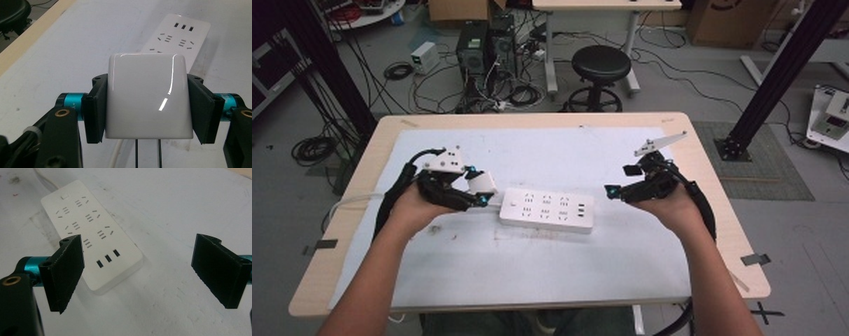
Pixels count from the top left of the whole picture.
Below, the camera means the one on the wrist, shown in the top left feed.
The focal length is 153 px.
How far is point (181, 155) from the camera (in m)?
0.192
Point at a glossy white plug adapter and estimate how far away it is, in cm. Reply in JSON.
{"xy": [146, 96], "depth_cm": 9.0}
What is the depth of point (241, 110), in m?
0.071
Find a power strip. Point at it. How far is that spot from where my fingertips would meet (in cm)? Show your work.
Where the fingertips would meet: at (145, 94), depth ≈ 11.4 cm
Power strip: at (180, 38), depth ≈ 26.3 cm
Ahead = object depth - fingertip depth = 26.3 - 11.4 = 14.9 cm
Right of the fingertips ≈ 7.3 cm
Down from the fingertips ≈ -8.6 cm
Distance = sqrt(ahead^2 + right^2 + down^2) = sqrt(14.9^2 + 7.3^2 + (-8.6)^2) = 18.7 cm
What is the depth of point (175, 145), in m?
0.199
